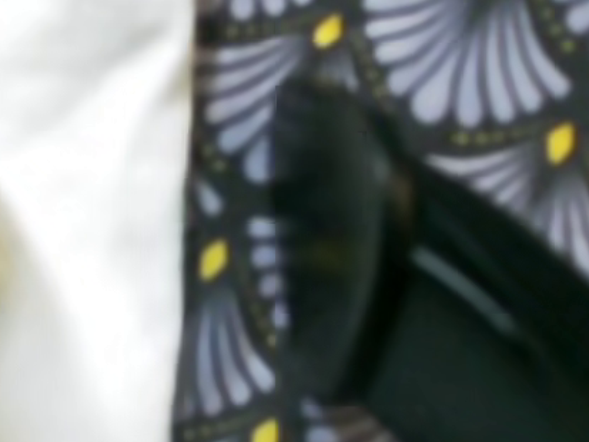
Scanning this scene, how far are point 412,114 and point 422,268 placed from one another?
49mm

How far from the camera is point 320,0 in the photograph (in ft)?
0.409

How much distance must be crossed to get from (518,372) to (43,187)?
6.8 cm

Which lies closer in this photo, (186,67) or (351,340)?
(351,340)

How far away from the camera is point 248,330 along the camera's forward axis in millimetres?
120

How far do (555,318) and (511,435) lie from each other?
11 mm

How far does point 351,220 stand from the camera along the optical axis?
0.290 feet

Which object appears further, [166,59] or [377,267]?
[166,59]

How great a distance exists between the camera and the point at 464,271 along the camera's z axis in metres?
0.080

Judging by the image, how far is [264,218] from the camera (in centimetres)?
12.1

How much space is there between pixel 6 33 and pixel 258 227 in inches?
1.90

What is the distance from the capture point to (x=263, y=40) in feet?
0.401

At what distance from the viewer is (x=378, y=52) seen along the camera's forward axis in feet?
0.415

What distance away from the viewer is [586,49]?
5.30 inches

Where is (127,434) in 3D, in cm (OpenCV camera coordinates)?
(-2.4, 3.1, 11.2)

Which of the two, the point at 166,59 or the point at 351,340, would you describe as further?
the point at 166,59

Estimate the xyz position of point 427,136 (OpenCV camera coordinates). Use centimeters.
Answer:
(1.9, -1.3, 12.8)

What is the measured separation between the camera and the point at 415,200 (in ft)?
0.282

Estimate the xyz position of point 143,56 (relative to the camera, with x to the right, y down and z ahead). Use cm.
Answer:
(-2.3, -2.5, 11.5)

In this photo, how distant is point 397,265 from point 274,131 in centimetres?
4.1
